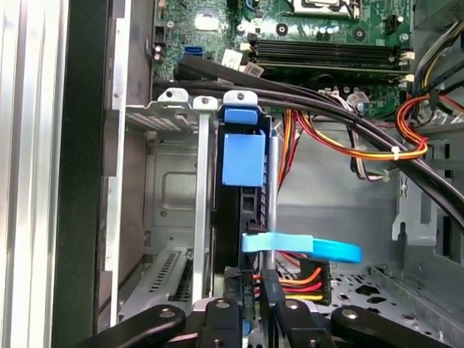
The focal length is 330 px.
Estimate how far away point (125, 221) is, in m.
0.246
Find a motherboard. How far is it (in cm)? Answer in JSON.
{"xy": [298, 7], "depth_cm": 31.0}
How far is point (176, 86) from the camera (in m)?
0.263
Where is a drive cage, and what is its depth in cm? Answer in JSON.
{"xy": [203, 198], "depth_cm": 16.9}
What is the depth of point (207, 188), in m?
0.173
